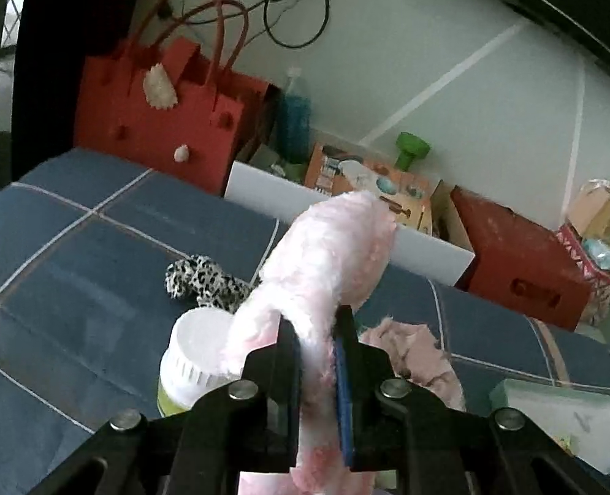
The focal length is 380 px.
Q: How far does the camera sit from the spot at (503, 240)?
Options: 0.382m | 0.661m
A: 0.661m
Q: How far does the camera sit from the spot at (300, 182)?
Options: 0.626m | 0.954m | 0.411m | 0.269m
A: 0.626m
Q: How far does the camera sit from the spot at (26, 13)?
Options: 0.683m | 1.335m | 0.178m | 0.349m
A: 0.349m
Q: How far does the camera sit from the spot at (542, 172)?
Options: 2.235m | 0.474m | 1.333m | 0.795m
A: 0.795m
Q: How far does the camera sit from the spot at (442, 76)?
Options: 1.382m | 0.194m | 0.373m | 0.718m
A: 0.718m
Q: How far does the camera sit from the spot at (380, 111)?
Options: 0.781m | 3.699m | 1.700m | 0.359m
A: 0.781m
